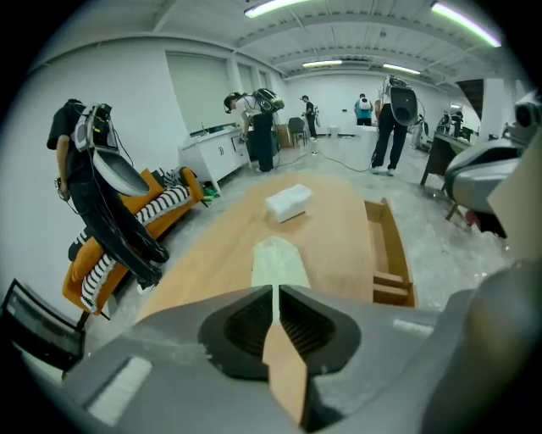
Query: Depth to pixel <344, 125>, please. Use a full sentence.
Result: In camera coordinates, pixel <344, 125> has a depth of 11.8 feet.
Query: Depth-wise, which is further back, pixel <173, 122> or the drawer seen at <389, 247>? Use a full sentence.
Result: Ranking pixel <173, 122> and the drawer seen at <389, 247> by depth, the farther comes out as pixel <173, 122>.
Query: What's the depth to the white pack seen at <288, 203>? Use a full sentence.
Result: From the viewpoint of this photo, the white pack seen at <288, 203> is 1.2 feet away.
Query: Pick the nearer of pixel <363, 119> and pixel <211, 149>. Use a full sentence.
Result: Between pixel <211, 149> and pixel <363, 119>, the nearer to the camera turns out to be pixel <211, 149>.
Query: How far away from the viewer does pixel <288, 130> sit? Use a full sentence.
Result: The z-distance from the camera to pixel <288, 130> is 9.6 feet.
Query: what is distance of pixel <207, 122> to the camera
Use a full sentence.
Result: Looking through the camera, pixel <207, 122> is about 6.0 feet away.
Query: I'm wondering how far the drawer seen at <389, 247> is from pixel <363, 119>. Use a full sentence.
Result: Between pixel <363, 119> and the drawer seen at <389, 247>, the distance is 14.4 feet.
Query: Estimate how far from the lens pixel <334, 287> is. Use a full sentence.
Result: The camera sees pixel <334, 287> at a depth of 0.7 feet.
